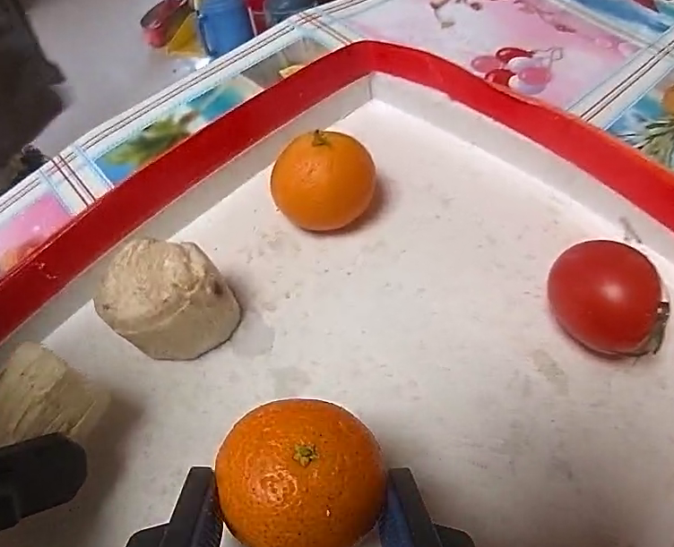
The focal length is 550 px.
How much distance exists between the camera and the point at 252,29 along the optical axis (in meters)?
1.558

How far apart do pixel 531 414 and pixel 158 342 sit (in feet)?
0.347

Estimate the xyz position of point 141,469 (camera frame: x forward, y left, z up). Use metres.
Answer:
(0.139, 0.054, -0.054)

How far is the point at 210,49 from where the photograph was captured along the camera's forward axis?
156.9cm

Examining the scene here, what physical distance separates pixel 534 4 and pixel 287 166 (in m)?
0.226

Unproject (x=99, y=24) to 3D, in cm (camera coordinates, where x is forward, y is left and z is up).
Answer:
(231.6, 111.7, 125.0)

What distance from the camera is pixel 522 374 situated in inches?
5.81

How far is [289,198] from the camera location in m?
0.177

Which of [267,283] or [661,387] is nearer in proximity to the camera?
[661,387]

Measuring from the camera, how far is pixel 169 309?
143 mm

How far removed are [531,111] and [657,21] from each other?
0.208 m

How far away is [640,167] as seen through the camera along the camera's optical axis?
0.160m

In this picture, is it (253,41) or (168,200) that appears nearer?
(168,200)

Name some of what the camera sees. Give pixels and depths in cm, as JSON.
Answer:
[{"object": "tomato", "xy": [605, 297], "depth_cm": 13.3}]

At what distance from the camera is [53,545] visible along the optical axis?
12.5cm

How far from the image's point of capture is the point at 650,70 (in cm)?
25.0

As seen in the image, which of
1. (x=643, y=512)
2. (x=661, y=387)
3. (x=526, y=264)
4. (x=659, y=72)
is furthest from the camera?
(x=659, y=72)

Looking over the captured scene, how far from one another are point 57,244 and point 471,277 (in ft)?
0.443
